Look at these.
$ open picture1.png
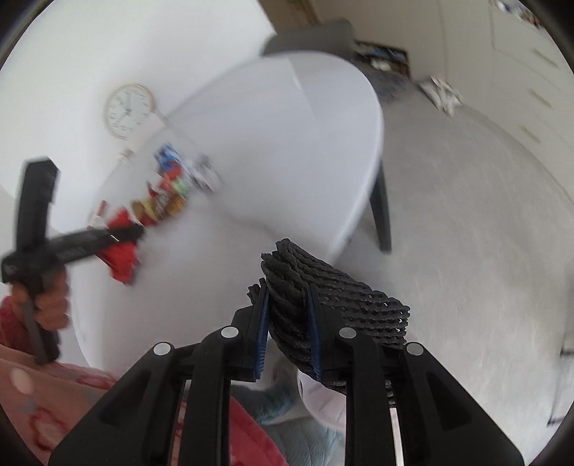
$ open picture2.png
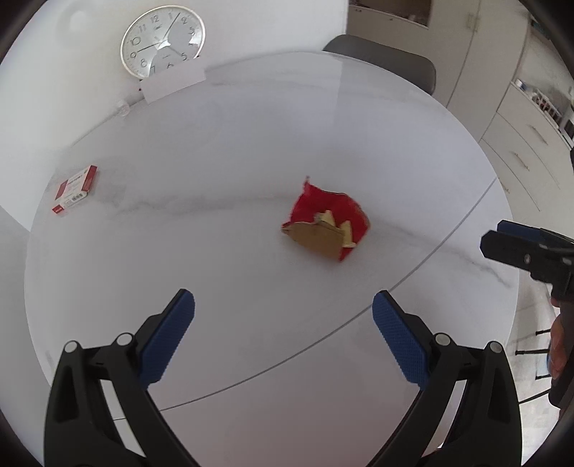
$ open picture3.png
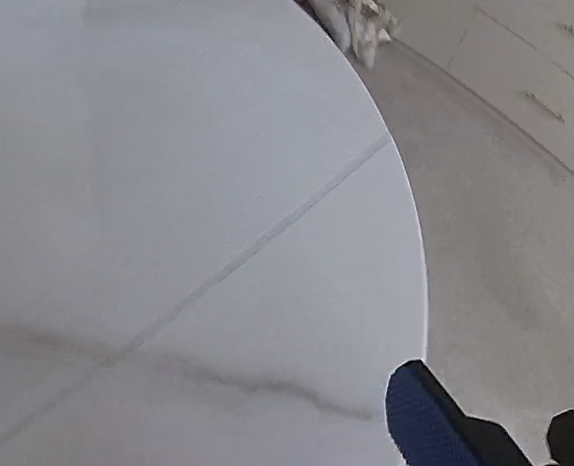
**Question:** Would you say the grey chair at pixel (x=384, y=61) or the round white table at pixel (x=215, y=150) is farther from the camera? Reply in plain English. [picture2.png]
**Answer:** Probably the grey chair.

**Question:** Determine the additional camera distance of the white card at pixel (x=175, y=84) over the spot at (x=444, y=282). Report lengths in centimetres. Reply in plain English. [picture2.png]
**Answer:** It's 24cm deeper.

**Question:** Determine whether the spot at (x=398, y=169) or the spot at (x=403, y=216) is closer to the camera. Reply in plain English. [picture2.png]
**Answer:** Should be the spot at (x=403, y=216).

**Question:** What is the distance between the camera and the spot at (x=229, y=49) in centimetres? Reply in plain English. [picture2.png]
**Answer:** Somewhere near 53cm.

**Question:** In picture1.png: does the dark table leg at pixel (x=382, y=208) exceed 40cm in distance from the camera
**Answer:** yes

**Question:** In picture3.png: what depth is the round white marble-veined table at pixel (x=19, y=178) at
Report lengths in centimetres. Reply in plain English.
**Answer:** Depth: 41cm.

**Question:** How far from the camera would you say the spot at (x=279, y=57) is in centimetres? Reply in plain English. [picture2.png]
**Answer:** Roughly 59cm.

